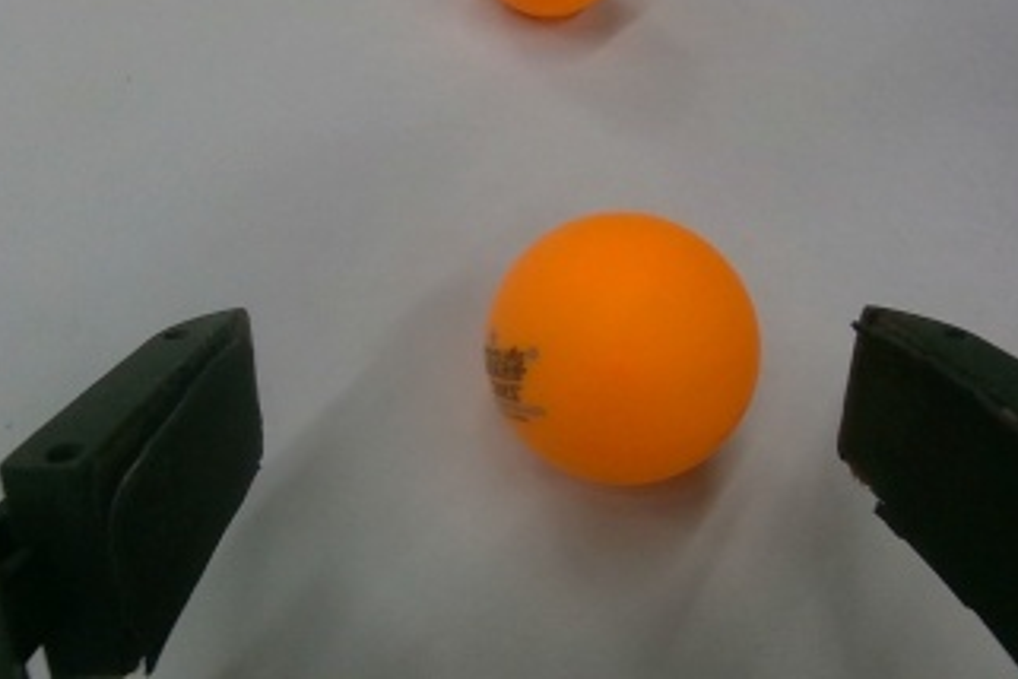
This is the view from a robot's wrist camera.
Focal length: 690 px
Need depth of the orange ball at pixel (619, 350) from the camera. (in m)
0.087m
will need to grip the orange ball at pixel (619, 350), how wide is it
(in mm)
37mm
